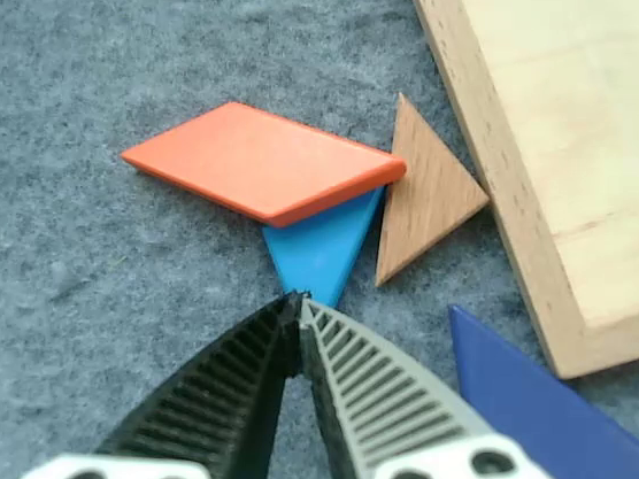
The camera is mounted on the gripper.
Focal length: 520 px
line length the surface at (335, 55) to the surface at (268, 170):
4 centimeters
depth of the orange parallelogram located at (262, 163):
12 centimeters
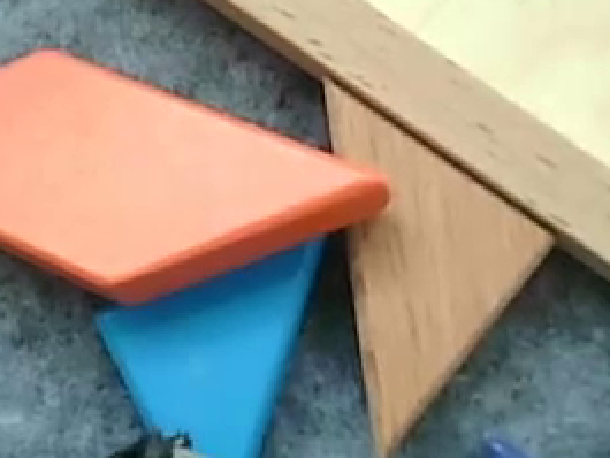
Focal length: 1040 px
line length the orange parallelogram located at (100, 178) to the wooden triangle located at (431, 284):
4 centimeters
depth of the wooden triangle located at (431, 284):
12 centimeters
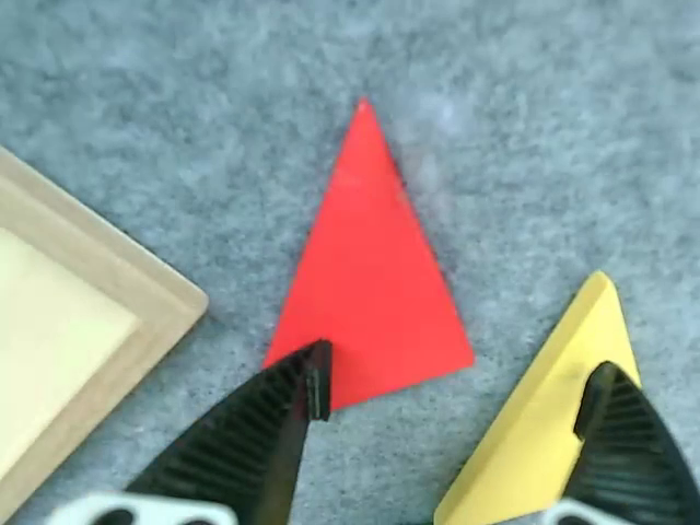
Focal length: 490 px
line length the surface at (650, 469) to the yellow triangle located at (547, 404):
5 centimeters
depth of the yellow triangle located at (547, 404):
13 centimeters
